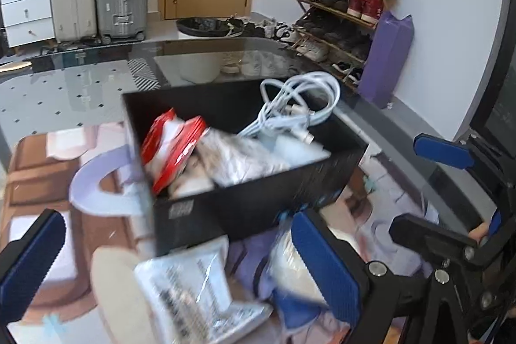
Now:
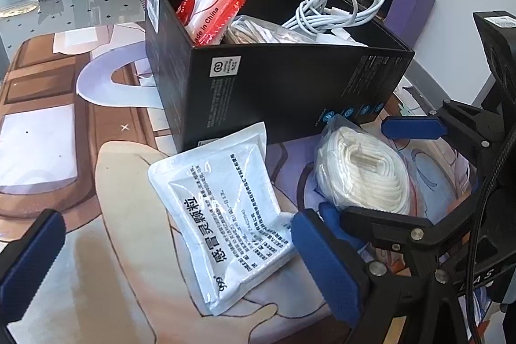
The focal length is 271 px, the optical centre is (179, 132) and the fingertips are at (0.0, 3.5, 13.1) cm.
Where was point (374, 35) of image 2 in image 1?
[332, 129]
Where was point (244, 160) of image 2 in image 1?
[207, 265]
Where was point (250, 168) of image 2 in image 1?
[212, 271]
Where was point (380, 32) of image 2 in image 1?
[337, 126]
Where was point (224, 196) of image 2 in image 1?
[191, 290]
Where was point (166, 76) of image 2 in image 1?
[142, 194]
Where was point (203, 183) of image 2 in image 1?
[175, 281]
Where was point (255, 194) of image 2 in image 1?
[215, 289]
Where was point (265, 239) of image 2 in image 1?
[222, 321]
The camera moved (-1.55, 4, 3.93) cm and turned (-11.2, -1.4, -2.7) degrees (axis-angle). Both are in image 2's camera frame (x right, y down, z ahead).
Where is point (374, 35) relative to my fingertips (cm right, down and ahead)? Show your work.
In image 1: (332, 129)
Lens distortion: too large to triangulate
Estimated depth ≈ 16.6 cm
Right of the camera ≈ 15.7 cm
Down from the camera ≈ -7.8 cm
Offset = (right, down, depth) - fingertips = (15.7, -7.8, 16.6) - (0.0, 3.5, 13.1) = (15.7, -11.3, 3.5) cm
Would the fingertips close on that exact spot? no
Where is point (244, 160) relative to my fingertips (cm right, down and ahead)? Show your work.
In image 1: (207, 265)
Lens distortion: too large to triangulate
Estimated depth ≈ 13.5 cm
Right of the camera = (x - centre x) × depth / focal length = (244 - 179) × 13.5 / 271 = 3.2 cm
Down from the camera = (y - centre y) × depth / focal length = (160 - 132) × 13.5 / 271 = 1.4 cm
Offset = (right, down, depth) - fingertips = (3.2, 1.4, 13.5) - (0.0, 3.5, 13.1) = (3.2, -2.1, 0.4) cm
Would the fingertips close on that exact spot? no
